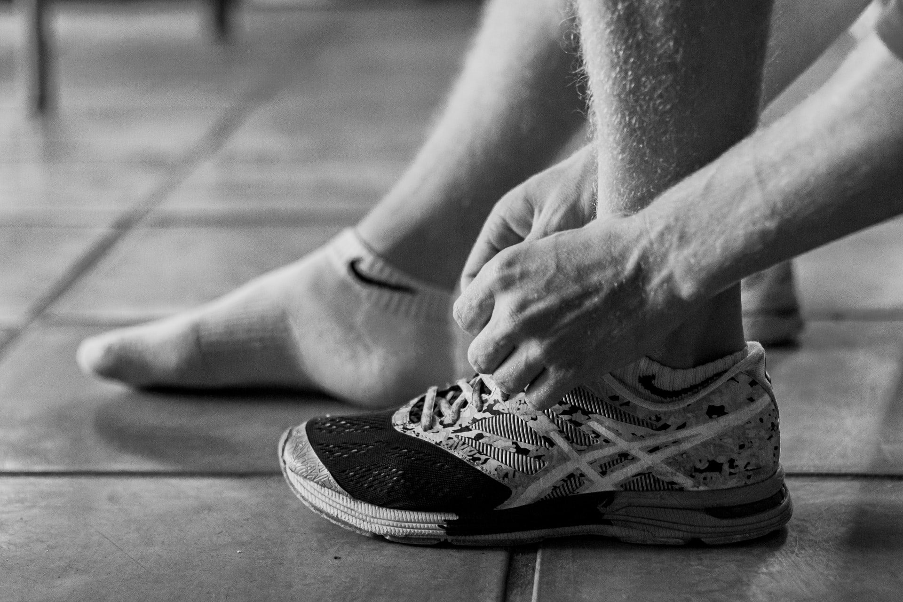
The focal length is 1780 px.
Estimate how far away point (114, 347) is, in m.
1.281
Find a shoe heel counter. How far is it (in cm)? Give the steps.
Position in the image: (766, 418)
Endpoints: (761, 354), (772, 473)
Apparent size = sqrt((772 - 761)^2 + (473 - 354)^2) = 120 px
True size: about 6.8 cm
Distance from the camera = focal length * true size / apparent size = 1780 * 6.8 / 120 = 100.9 cm
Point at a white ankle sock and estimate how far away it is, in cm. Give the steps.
Position in the image: (301, 332)
Endpoints: (79, 351), (452, 321)
Apparent size = sqrt((452 - 79)^2 + (351 - 321)^2) = 374 px
True size: about 26.8 cm
Distance from the camera = focal length * true size / apparent size = 1780 * 26.8 / 374 = 127.6 cm
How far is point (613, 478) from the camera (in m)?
1.008
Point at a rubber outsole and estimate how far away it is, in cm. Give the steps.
Position in the image: (582, 509)
Endpoints: (293, 491), (792, 512)
Apparent size = sqrt((792 - 293)^2 + (512 - 491)^2) = 499 px
True size: about 28.4 cm
Distance from the camera = focal length * true size / apparent size = 1780 * 28.4 / 499 = 101.3 cm
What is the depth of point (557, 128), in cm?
123.6
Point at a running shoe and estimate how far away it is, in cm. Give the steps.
Position in the image: (553, 466)
Endpoints: (282, 469), (778, 458)
Apparent size = sqrt((778 - 282)^2 + (469 - 458)^2) = 496 px
True size: about 28.1 cm
Distance from the camera = focal length * true size / apparent size = 1780 * 28.1 / 496 = 100.8 cm
